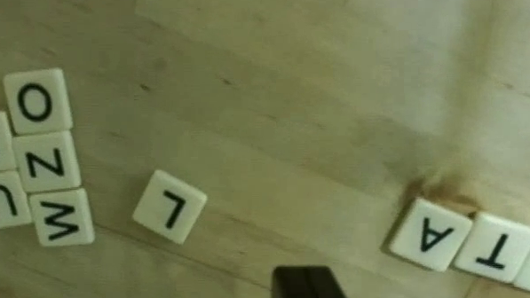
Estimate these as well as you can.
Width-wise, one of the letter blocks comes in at 18mm.
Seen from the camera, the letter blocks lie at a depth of 197mm.
